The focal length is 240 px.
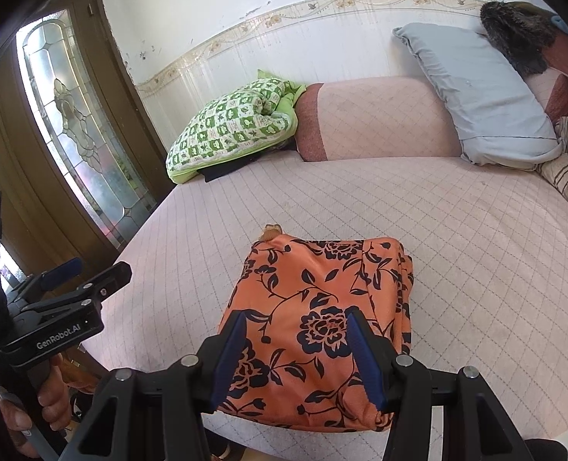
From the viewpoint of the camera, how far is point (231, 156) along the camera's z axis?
0.704 metres

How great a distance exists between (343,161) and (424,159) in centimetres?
23.6

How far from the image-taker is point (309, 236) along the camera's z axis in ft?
1.437

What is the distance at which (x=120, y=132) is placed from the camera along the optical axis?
93.1 cm

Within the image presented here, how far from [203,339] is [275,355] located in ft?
0.494

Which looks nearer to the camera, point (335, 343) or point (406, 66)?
point (335, 343)

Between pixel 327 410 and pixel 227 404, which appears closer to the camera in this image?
pixel 327 410

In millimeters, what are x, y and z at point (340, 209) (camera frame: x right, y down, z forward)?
(115, -45, 476)

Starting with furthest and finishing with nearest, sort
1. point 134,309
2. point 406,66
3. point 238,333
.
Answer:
1. point 406,66
2. point 134,309
3. point 238,333

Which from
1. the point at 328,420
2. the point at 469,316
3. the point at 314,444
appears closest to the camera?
the point at 328,420

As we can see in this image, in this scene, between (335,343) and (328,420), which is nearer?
(328,420)

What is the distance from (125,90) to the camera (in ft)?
2.945

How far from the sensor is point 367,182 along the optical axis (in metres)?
0.524

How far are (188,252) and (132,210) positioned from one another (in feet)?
2.568

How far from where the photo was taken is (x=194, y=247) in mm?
525

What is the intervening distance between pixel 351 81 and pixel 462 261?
708mm

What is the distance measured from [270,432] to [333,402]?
109mm

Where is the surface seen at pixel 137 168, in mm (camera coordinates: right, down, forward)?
(-776, -343, 1052)

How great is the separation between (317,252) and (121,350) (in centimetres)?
42.1

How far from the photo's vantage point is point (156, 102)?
1.077 m

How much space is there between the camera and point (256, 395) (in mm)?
191

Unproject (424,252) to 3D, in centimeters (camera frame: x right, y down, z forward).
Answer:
(22.4, 3.2, 33.0)

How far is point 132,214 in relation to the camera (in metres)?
1.038
